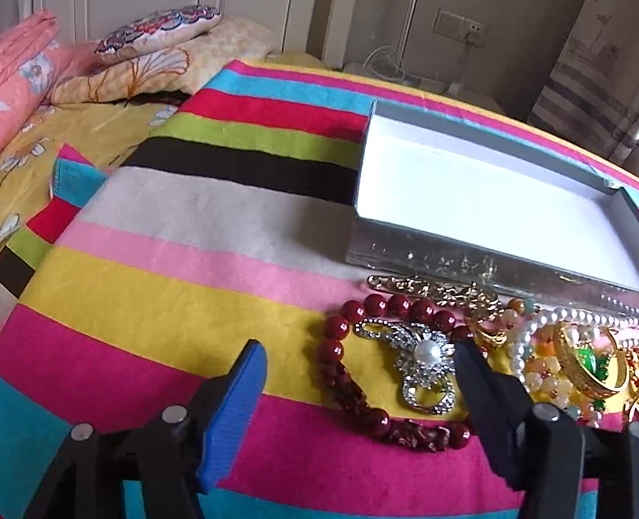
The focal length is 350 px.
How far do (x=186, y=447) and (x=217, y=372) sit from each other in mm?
67

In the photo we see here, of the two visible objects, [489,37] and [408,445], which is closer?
[408,445]

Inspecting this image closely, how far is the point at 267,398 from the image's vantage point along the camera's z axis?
0.434 feet

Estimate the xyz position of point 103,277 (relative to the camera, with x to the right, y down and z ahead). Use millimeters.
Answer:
(-118, 9, 161)

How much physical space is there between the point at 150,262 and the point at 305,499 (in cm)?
13.8

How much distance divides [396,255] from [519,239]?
0.371 feet

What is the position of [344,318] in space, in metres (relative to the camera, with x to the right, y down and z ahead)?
(0.011, 0.026, 0.153)

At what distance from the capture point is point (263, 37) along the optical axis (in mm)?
886

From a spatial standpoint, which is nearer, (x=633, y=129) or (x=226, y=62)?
(x=633, y=129)

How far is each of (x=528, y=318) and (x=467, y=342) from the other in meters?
0.09

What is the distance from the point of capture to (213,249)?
0.18 meters

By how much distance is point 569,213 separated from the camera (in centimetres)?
25.6

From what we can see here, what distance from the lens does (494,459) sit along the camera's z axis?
0.230 feet

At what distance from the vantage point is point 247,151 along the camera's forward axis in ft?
0.83

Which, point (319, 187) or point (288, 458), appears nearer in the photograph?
point (288, 458)

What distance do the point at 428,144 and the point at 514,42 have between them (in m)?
0.98

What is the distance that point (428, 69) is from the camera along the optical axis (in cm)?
97.4

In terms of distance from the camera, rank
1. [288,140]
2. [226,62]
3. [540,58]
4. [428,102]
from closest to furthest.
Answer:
[288,140] < [428,102] < [226,62] < [540,58]

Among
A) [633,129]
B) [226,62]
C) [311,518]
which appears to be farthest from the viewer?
[226,62]

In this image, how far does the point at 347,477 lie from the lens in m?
0.11

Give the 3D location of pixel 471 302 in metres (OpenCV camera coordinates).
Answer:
(0.079, 0.023, 0.168)

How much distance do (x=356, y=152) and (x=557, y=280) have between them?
0.592 feet

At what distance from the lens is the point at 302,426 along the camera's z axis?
0.13 metres
